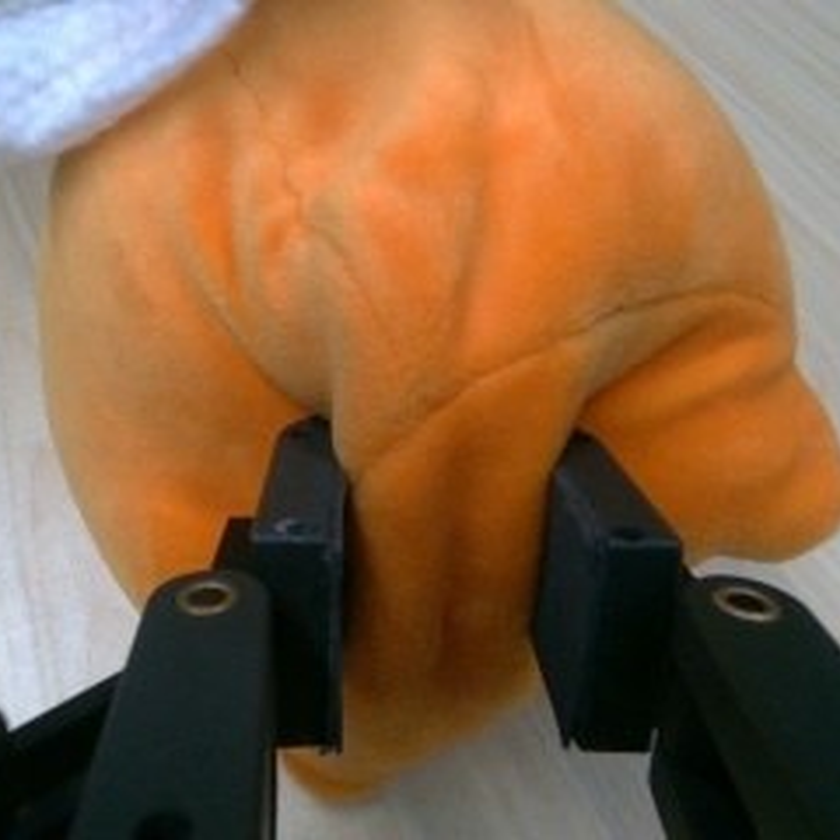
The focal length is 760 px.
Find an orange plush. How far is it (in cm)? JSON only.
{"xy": [414, 232], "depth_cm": 8.5}
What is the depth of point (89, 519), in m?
0.12
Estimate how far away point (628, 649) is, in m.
0.07
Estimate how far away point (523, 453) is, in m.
0.08
